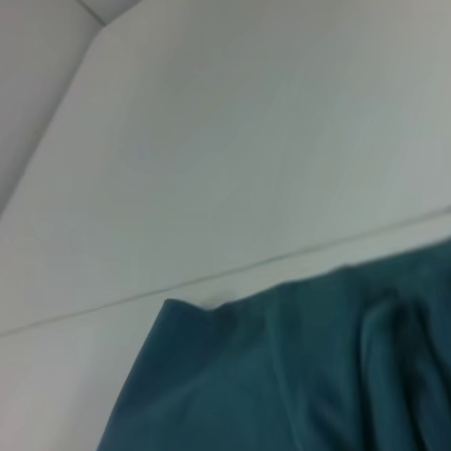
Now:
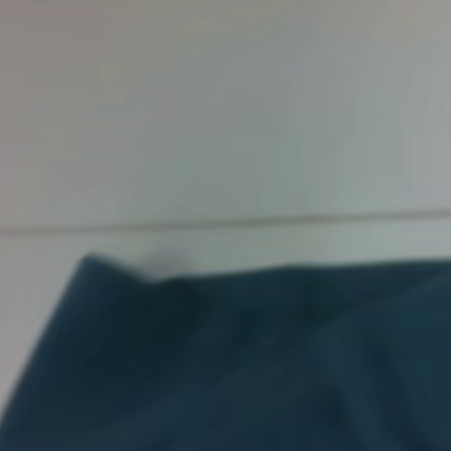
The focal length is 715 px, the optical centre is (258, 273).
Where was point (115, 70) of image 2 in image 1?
[196, 177]
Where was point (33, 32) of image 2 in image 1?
[151, 161]
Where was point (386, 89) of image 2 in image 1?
[349, 154]
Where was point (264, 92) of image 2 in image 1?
[278, 173]
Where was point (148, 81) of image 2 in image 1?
[214, 180]
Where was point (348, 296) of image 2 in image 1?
[312, 301]
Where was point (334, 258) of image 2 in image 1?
[307, 278]
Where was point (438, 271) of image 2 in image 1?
[363, 274]
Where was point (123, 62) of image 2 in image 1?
[200, 170]
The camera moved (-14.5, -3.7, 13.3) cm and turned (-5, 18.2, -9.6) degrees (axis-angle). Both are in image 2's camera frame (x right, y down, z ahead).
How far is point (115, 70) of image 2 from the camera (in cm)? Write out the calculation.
Match in image 1: (196, 177)
Lens distortion: small
Corrected for the turn = (196, 177) rotated by (5, -18.2, 9.6) degrees = (-25, 72)
Shift in x = -25 - 115 = -140 px
Pixels from centre = -25 - 258 = -283 px
Depth = (focal length * move right - pixels from centre * move ahead) / shift = (715 * (-14.5) - (-283) * 13.3) / (-140) = (-10367.5 - (-3763.9)) / (-140) = -6603.6 / (-140) = 47.2 cm
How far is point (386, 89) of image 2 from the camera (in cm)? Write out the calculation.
Match in image 1: (349, 154)
Lens distortion: small
Corrected for the turn = (349, 154) rotated by (5, -18.2, 9.6) degrees = (145, 86)
Shift in x = 145 - 386 = -241 px
Pixels from centre = 145 - 258 = -113 px
Depth = (focal length * move right - pixels from centre * move ahead) / shift = (715 * (-14.5) - (-113) * 13.3) / (-241) = (-10367.5 - (-1502.9)) / (-241) = -8864.6 / (-241) = 36.8 cm
